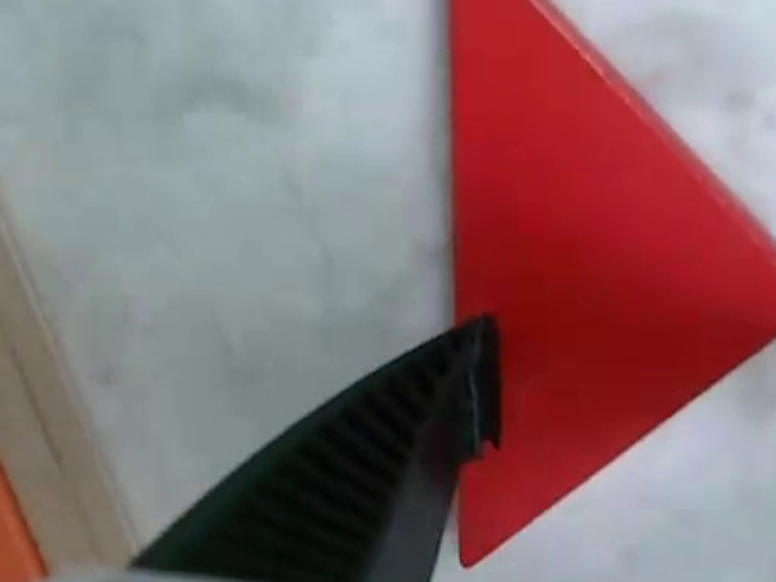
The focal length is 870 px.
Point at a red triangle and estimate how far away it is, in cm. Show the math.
Pixel: (629, 280)
Endpoints: (454, 241), (766, 235)
Apparent span = sqrt((766 - 454)**2 + (241 - 235)**2) = 312 px
Real span ~ 4.5 cm
Depth = focal length * real span / apparent span = 870 * 4.5 / 312 = 12.5 cm
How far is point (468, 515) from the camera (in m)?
0.14
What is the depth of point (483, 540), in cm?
14.5
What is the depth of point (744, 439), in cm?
13.6
